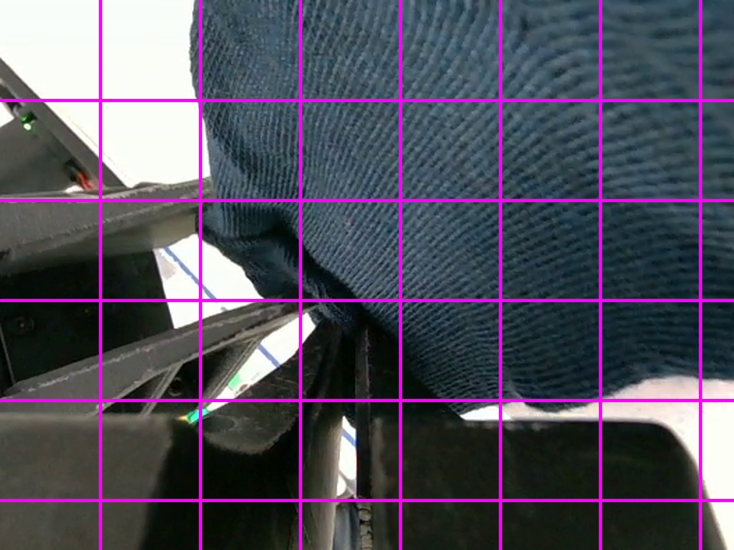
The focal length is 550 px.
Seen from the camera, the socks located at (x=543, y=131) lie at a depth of 7.2 centimeters.
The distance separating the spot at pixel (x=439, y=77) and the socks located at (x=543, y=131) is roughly 1.7 centimeters.
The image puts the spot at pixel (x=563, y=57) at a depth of 6.4 centimeters.
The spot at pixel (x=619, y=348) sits 8.6 centimeters from the camera.
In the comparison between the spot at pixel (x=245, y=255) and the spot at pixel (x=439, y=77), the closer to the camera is the spot at pixel (x=439, y=77).
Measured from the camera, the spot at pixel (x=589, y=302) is 8.5 centimeters away.
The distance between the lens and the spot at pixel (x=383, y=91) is 8.4 centimeters.
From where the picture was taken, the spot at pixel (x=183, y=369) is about 17.6 centimeters away.
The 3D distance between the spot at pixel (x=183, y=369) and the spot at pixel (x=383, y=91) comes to 12.5 centimeters.
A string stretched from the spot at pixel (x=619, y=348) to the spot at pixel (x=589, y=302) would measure 0.9 centimeters.
